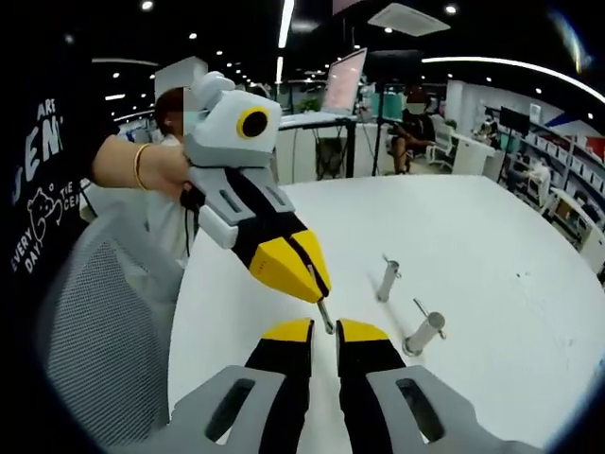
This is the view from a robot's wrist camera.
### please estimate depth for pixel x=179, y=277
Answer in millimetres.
It's 274 millimetres away.

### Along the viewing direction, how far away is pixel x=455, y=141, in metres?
It's about 2.582 metres away.

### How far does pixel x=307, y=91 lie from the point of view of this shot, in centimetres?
It's roughly 404.1 centimetres from the lens.

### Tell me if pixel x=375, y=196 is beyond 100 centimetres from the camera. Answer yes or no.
No

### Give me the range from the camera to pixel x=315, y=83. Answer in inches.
Approximately 161.6 inches.

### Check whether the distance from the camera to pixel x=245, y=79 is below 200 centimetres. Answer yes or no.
No

